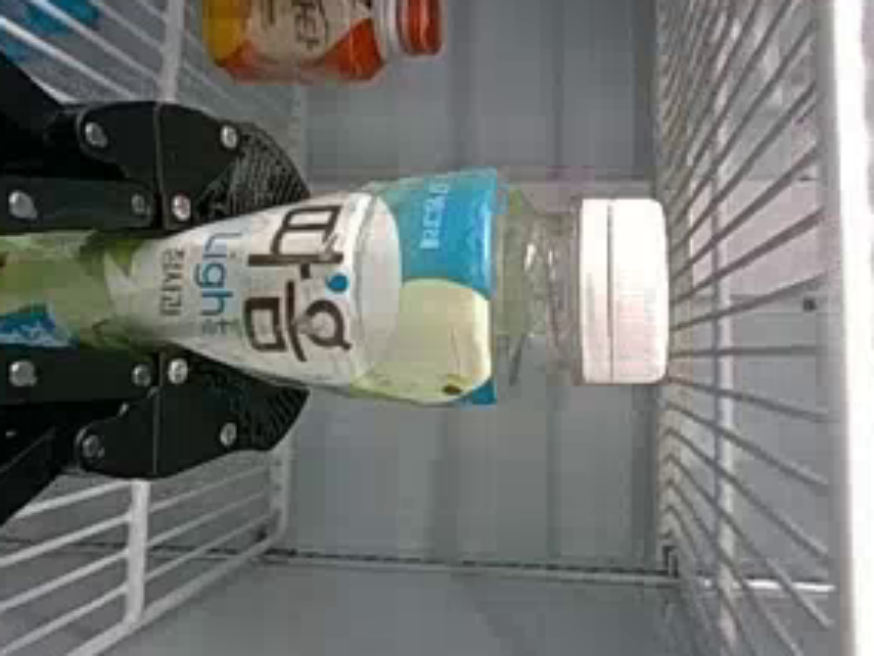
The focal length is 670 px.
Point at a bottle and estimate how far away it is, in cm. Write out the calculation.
Position in the image: (305, 22)
Edges: (203, 22), (440, 22)
Size in pixels = 440 − 203 = 237 px
Actual size ≈ 13.1 cm
Distance = focal length × actual size / size in pixels = 670 × 13.1 / 237 = 37.0 cm
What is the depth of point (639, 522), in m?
0.481
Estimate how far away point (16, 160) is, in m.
0.118
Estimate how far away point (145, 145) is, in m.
0.129
